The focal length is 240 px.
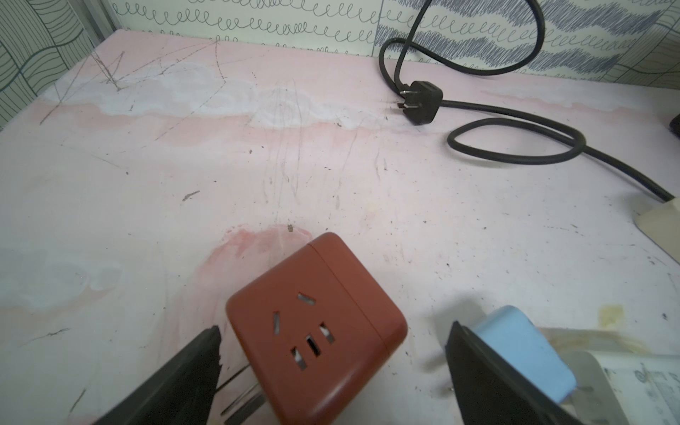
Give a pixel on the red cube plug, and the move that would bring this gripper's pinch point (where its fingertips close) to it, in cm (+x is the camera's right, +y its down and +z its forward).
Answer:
(317,330), offset (-0.7, -0.7, -0.6)

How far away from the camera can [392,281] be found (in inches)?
6.47

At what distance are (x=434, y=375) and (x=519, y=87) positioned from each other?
15.39 inches

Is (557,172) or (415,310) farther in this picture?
(557,172)

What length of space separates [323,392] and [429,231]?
141mm

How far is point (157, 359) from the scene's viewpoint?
12.7 cm

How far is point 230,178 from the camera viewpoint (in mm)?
199

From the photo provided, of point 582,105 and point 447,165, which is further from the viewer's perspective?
point 582,105

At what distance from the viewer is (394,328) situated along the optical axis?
0.095 m

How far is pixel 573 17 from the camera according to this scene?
0.350m

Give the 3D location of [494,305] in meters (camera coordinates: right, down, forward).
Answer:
(0.109, 0.063, 0.162)

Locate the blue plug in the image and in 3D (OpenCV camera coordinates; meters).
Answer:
(522,353), at (0.096, 0.071, 0.122)

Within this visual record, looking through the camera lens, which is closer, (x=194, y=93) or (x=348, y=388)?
(x=348, y=388)

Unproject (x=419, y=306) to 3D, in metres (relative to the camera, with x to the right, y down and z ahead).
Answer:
(0.055, 0.061, 0.156)

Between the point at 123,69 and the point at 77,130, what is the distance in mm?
102

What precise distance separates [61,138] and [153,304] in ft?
0.594

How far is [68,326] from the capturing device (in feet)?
0.430

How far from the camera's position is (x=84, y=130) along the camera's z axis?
8.38 inches

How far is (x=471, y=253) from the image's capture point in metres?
0.183
